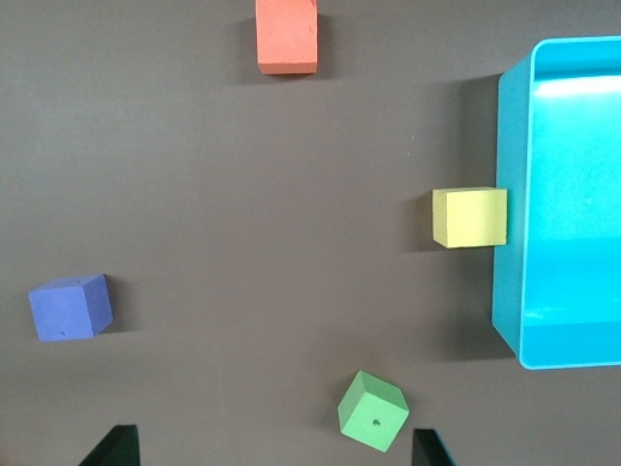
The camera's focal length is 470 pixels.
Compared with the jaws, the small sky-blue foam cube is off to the left.
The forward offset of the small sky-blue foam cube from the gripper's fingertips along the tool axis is 342 millimetres.
